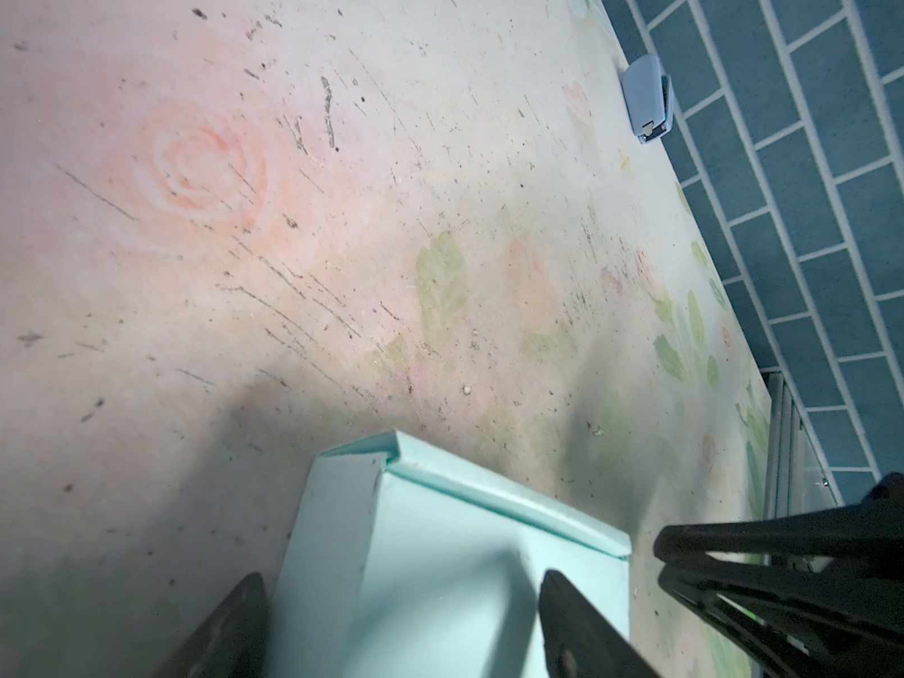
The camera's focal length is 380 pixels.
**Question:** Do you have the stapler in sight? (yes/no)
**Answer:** yes

